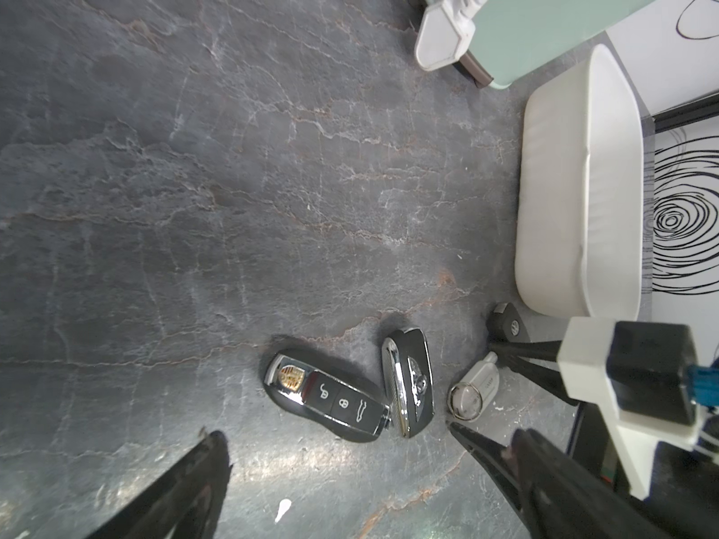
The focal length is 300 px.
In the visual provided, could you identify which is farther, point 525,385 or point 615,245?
point 615,245

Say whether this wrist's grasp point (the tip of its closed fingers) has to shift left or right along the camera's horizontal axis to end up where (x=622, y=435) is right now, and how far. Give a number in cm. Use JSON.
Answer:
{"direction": "right", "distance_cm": 12.3}

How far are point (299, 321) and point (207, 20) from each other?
14.5 centimetres

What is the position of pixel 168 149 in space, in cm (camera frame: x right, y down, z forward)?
(-8.4, -4.9, 13.6)

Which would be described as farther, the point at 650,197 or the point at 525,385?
the point at 650,197

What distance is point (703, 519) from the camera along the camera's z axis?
5.70 inches

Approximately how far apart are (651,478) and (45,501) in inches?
11.02

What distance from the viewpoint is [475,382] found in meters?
0.234

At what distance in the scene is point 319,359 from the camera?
163 mm

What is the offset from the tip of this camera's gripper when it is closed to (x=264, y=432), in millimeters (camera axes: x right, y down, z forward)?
(-52, 27, 61)

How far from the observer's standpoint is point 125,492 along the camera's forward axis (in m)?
0.124

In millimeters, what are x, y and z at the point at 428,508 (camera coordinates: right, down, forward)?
(51, 166, 220)

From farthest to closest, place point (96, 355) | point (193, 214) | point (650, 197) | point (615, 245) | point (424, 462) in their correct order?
point (650, 197), point (615, 245), point (424, 462), point (193, 214), point (96, 355)

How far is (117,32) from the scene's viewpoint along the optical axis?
12.8cm

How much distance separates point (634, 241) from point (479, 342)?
0.234 metres

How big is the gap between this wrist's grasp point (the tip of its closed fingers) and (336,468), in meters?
0.103

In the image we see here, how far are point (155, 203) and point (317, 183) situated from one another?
80mm

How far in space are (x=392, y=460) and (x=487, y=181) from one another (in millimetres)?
229

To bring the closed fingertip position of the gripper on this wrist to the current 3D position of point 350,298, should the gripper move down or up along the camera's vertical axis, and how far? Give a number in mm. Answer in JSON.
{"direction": "up", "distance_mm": 34}

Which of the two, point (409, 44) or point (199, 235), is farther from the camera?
point (409, 44)

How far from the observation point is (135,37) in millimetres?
131

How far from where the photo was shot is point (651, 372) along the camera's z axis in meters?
0.118

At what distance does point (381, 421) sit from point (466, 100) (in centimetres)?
24.8

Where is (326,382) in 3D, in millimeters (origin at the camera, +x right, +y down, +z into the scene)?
(-17, 55, 157)

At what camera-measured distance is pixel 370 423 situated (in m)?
0.171

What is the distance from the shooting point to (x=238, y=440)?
0.488ft

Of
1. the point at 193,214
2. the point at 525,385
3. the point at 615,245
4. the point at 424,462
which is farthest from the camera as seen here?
the point at 615,245
